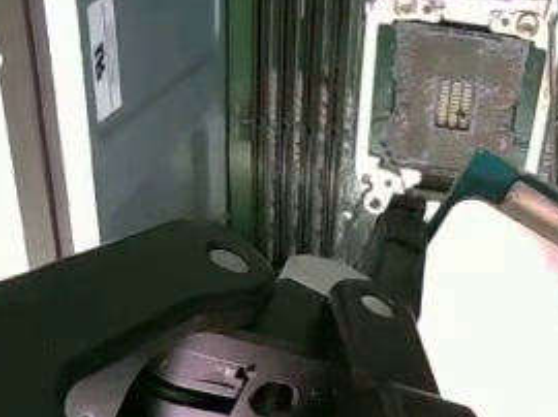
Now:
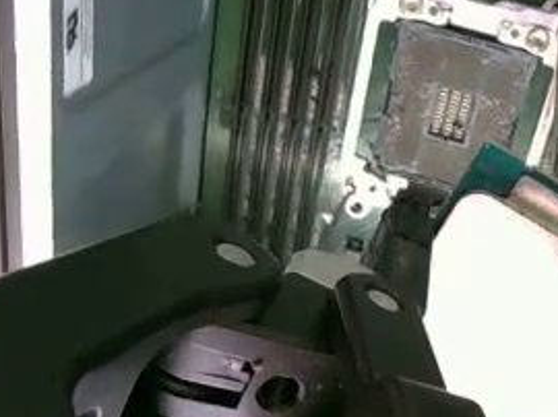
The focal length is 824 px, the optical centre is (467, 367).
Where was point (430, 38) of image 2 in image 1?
[427, 35]
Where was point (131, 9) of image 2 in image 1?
[149, 38]
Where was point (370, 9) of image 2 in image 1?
[368, 15]
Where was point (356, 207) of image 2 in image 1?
[374, 203]
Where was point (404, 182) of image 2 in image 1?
[416, 175]
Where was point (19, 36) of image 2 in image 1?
[56, 69]
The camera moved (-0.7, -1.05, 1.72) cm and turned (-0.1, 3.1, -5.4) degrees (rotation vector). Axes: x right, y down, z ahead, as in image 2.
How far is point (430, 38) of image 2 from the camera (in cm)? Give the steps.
In image 1: (427, 35)
Lens distortion: small
With the camera's turn undone = (427, 35) rotated by (0.1, -3.1, 5.4) degrees = (414, 28)
Disparity in x = 414 - 430 = -16 px
Pixels from centre = 414 - 467 = -53 px
Depth = (focal length * move right - pixels from centre * move ahead) / disparity = (824 * (-0.7) - (-53) * 1.72) / (-16) = (-576.8 - (-91.16)) / (-16) = -485.64 / (-16) = 30.4 cm
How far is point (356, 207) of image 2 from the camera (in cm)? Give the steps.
In image 1: (374, 203)
Lens distortion: small
With the camera's turn undone = (374, 203) rotated by (0.1, -3.1, 5.4) degrees = (345, 190)
Disparity in y = 190 - 207 = -17 px
Pixels from centre = 190 - 367 = -177 px
Depth = (focal length * move down - pixels from centre * move ahead) / disparity = (824 * (-1.05) - (-177) * 1.72) / (-17) = (-865.2 - (-304.44)) / (-17) = -560.76 / (-17) = 33.0 cm
